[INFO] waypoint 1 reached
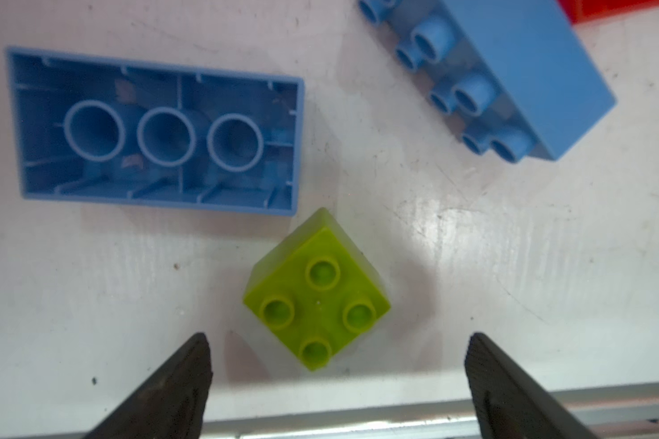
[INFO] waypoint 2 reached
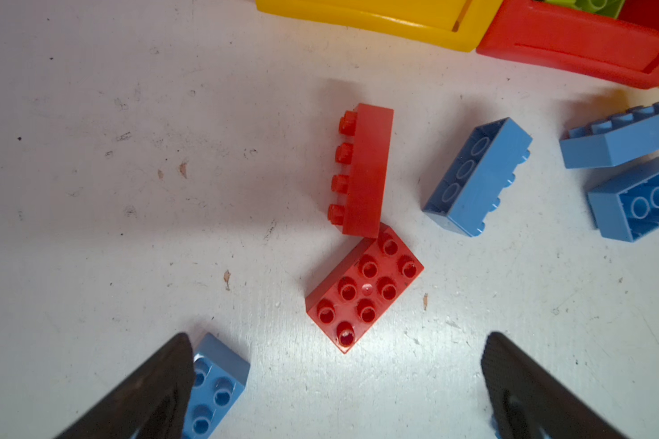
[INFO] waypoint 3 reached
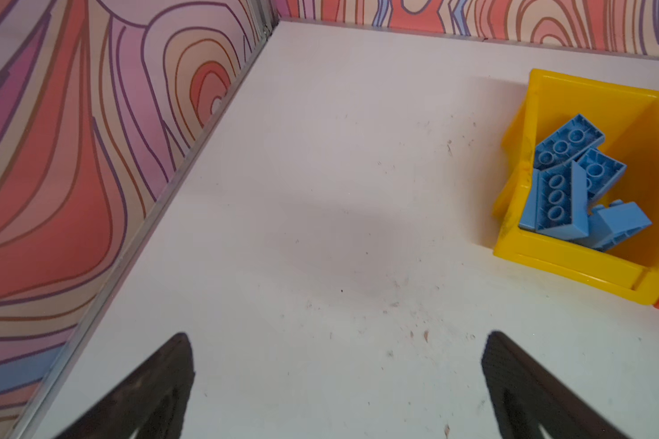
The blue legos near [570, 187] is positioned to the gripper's right.
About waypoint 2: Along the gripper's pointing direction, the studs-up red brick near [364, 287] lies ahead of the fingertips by 6.3cm.
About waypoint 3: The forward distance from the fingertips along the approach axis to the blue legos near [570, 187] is 17.6cm.
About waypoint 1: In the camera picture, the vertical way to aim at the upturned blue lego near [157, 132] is up.
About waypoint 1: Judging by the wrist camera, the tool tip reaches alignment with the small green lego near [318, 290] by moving up.
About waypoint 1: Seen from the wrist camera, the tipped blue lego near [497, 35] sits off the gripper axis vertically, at 8.5cm up.
